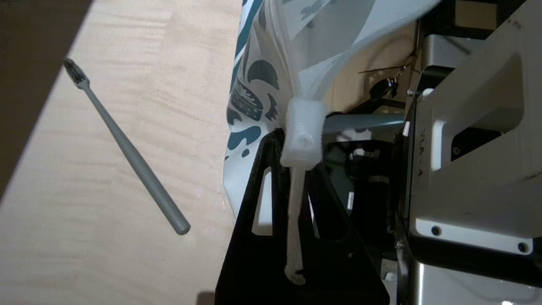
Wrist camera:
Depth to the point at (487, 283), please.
Roughly 14.0 inches
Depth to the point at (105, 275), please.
Roughly 8.6 inches
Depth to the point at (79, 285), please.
Roughly 8.5 inches
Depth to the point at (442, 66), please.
Roughly 17.3 inches
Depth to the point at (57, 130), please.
Roughly 9.9 inches
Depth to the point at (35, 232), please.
Roughly 8.9 inches
